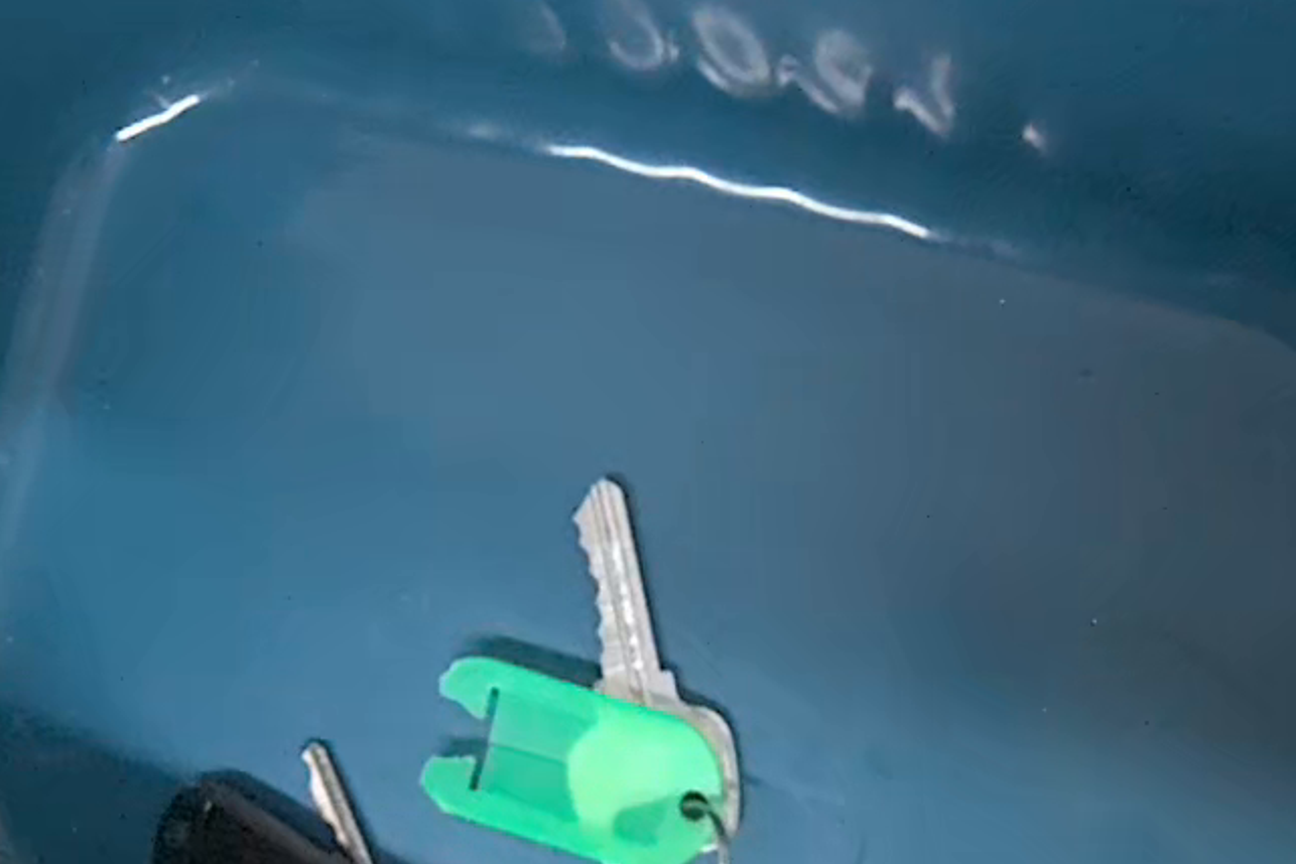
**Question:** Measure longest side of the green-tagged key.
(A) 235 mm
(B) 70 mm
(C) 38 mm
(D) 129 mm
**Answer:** (C)

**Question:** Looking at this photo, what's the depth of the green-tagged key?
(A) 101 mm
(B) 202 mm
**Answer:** (B)

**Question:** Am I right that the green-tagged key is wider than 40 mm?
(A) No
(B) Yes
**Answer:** (A)

